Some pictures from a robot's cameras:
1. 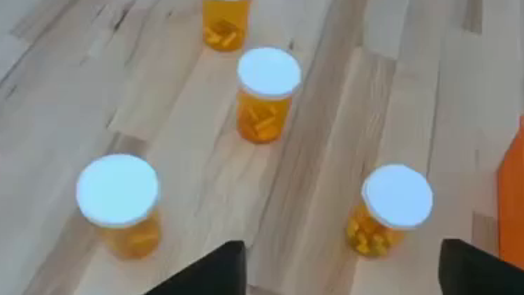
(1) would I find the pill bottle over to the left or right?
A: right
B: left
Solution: A: right
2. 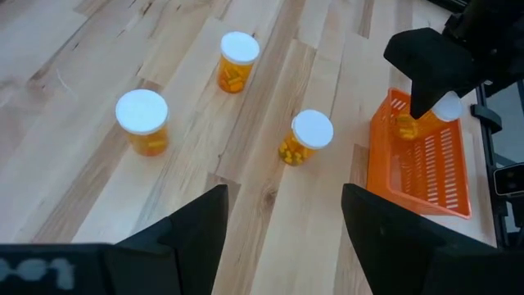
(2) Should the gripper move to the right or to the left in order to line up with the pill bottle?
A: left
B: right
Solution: A: left
